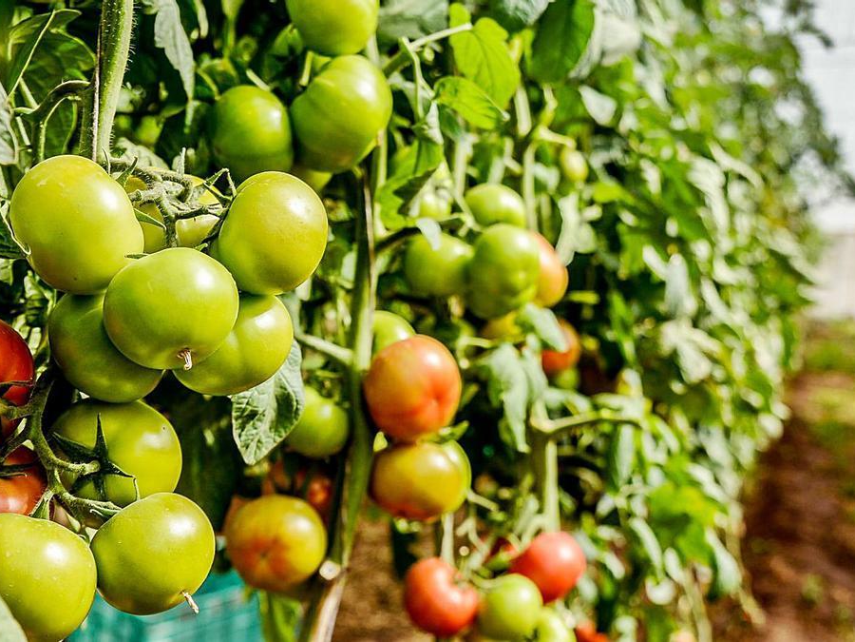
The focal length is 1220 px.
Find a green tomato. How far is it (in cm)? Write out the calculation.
Pixel: (74, 224)
Opposite edges: (37, 165), (109, 282)
Apparent size = √((109 - 37)² + (282 - 165)²) = 137 px
Actual size ≈ 6.5 cm
Distance from the camera = focal length × actual size / apparent size = 1220 × 6.5 / 137 = 57.9 cm
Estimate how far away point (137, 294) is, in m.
0.570
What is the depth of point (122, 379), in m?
0.605
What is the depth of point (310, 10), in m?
0.785
